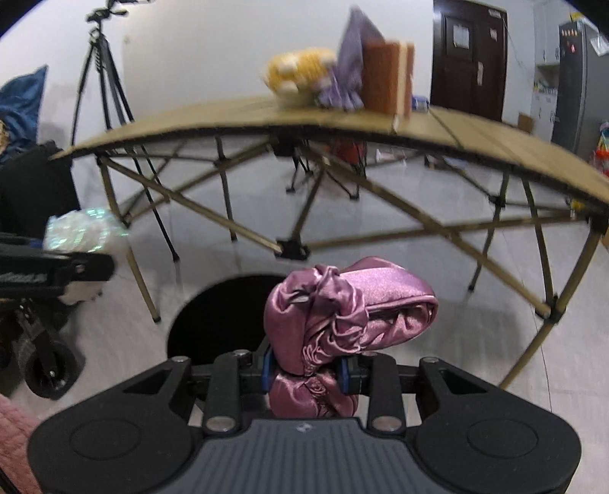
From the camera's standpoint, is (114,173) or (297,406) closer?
(297,406)

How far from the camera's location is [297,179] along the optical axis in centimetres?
146.5

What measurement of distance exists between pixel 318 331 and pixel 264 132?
21.0cm

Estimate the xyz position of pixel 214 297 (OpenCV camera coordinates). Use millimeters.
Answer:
(-134, 33, 401)

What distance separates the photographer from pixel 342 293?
0.098 metres

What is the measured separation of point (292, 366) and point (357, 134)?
191 millimetres

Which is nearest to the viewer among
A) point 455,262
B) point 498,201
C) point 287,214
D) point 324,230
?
point 498,201

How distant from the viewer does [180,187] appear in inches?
15.69

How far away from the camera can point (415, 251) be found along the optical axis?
93.8cm

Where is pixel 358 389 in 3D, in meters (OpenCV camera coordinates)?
(0.019, 0.041, 0.093)

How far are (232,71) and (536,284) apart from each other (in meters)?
2.293

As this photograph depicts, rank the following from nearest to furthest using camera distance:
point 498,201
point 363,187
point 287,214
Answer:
point 363,187
point 498,201
point 287,214

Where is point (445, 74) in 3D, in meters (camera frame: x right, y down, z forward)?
(1.889, -2.724, 2.771)

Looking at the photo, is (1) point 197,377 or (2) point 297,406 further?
(2) point 297,406

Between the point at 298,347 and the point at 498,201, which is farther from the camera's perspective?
the point at 498,201

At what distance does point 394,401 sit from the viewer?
0.066 m

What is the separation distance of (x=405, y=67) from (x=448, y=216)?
1.064m

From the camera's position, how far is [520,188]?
165.6cm

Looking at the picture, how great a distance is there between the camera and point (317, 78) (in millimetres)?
284

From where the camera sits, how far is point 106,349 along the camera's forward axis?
61.1 centimetres

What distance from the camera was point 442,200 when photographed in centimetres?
130.1

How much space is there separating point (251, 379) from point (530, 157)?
328 mm

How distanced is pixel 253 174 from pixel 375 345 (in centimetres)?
162.2
